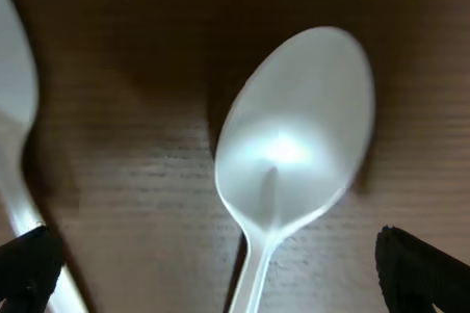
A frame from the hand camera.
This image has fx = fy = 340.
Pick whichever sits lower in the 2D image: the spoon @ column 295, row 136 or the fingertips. The fingertips.
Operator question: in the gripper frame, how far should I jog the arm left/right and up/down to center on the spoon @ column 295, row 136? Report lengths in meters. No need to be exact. 0.02 m right; 0.03 m up.
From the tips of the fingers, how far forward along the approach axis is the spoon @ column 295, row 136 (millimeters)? ~8 mm.
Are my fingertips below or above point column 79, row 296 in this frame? Above.
